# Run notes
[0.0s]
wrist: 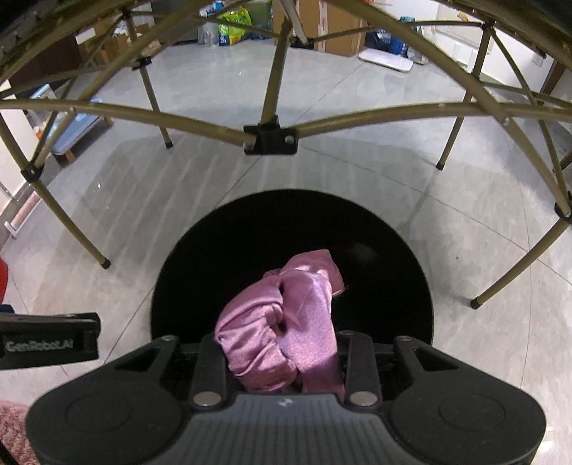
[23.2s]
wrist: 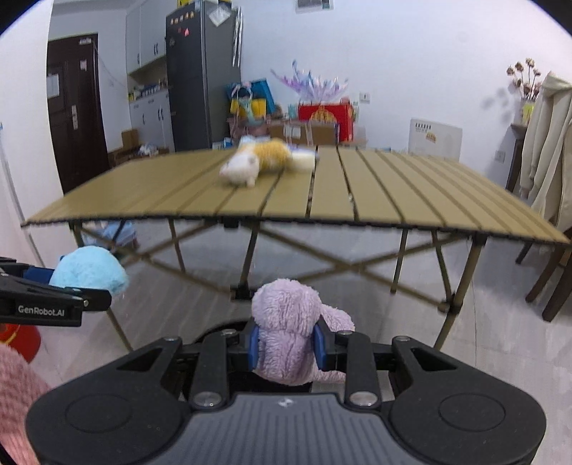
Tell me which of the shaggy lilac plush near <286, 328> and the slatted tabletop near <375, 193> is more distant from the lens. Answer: slatted tabletop
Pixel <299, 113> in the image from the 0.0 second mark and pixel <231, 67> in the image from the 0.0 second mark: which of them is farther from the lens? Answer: pixel <231, 67> in the image from the 0.0 second mark
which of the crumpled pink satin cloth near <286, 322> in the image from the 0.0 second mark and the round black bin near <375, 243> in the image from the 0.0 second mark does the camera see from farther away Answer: round black bin
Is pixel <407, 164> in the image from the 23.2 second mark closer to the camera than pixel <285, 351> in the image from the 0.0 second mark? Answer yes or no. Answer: No
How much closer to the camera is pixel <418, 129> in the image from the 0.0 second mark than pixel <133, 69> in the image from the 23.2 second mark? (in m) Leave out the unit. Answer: 1.616
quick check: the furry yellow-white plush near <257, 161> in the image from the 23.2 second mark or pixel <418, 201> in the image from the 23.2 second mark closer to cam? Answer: pixel <418, 201> in the image from the 23.2 second mark
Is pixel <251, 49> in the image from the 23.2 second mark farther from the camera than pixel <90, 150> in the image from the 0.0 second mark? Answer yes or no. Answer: Yes
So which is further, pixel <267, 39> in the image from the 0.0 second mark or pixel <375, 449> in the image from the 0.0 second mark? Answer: pixel <267, 39> in the image from the 0.0 second mark
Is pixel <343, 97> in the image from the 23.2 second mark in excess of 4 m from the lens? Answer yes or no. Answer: No
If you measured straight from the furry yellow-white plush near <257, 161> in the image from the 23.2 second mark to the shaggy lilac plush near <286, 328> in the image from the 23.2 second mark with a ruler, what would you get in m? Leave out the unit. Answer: 0.372
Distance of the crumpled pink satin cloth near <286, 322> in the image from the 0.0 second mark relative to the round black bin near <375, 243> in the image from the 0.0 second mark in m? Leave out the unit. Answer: 0.160
